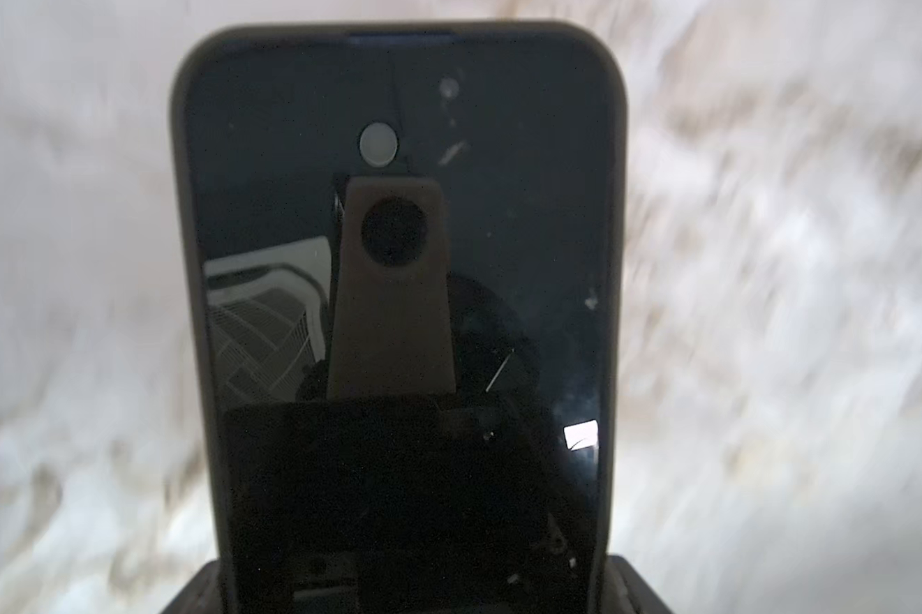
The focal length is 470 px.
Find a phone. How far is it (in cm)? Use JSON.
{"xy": [403, 165], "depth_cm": 7.2}
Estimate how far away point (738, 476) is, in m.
0.144
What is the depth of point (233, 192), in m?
0.071
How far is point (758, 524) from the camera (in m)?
0.144
